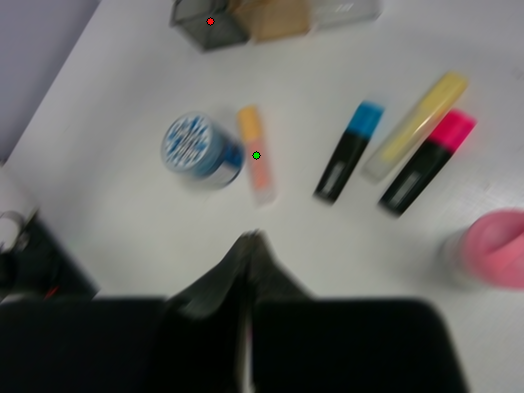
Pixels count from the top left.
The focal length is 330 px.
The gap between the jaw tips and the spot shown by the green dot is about 22.2 cm.
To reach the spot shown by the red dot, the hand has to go left.
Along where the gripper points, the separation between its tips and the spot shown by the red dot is 32.5 cm.
